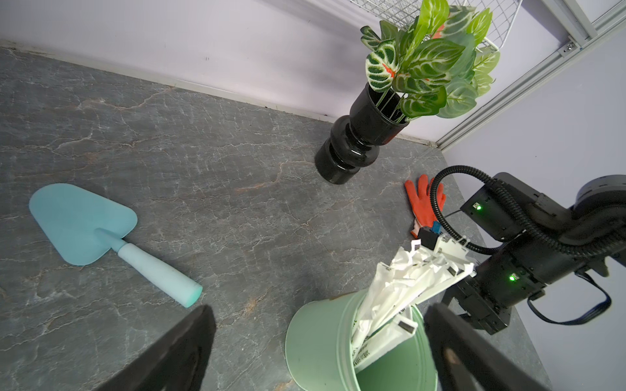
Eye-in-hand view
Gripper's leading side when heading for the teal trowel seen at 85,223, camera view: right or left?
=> left
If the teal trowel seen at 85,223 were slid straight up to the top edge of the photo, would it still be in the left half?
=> yes
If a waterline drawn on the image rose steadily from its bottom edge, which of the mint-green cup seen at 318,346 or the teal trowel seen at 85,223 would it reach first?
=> the mint-green cup
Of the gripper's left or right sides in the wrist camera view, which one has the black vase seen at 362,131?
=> right
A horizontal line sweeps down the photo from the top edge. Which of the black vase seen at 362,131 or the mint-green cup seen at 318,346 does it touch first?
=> the black vase
